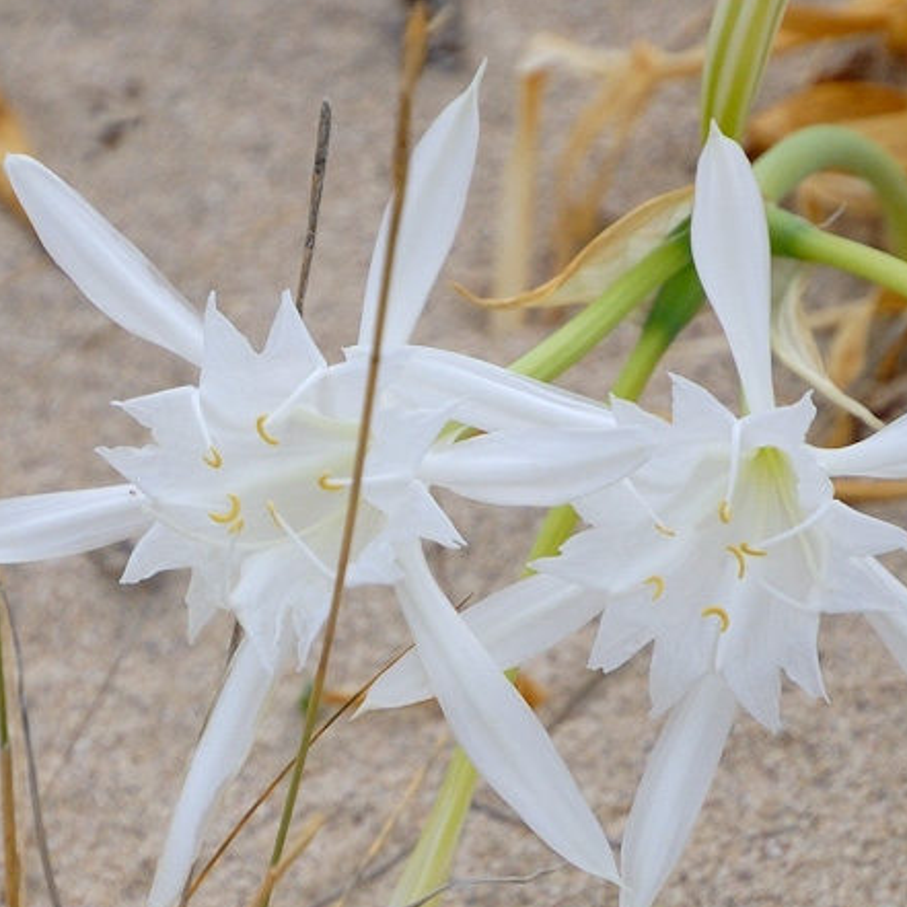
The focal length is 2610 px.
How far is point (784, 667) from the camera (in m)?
0.36
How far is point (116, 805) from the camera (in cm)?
51.5
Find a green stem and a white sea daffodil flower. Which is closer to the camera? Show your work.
Green stem: at (459, 774), depth ≈ 40.2 cm
White sea daffodil flower: at (295, 488), depth ≈ 35.2 cm
Comparison: 35.2 < 40.2
Answer: white sea daffodil flower
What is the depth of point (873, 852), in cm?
49.0
